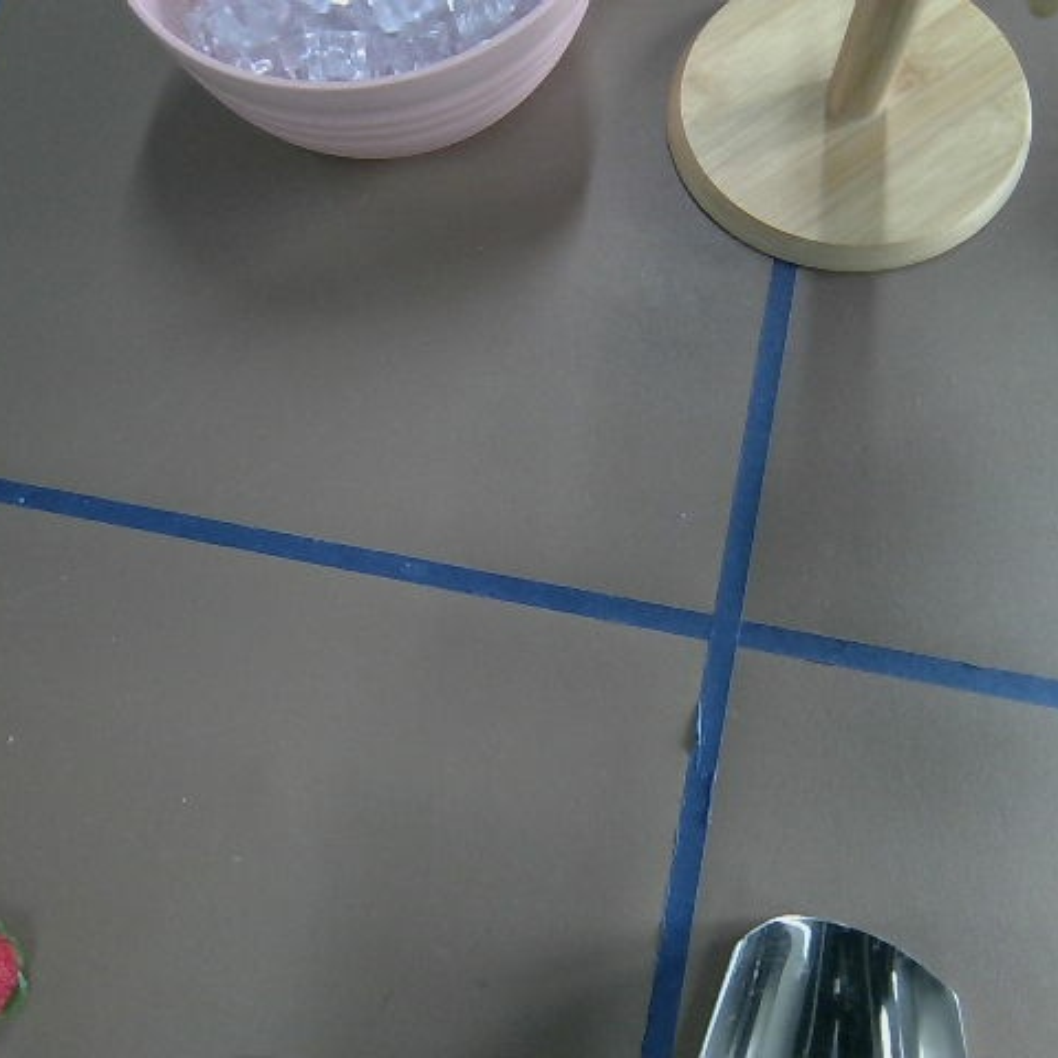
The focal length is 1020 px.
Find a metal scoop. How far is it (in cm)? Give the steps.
Position in the image: (812, 990)
Edge pixels: (721, 987), (948, 987)
Apparent size = 948 − 721 = 227 px
True size ≈ 7.3 cm
Distance from the camera = focal length × true size ÷ apparent size = 1020 × 7.3 ÷ 227 = 32.8 cm
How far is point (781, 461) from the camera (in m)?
0.40
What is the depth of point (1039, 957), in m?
0.34
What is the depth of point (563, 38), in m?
0.40
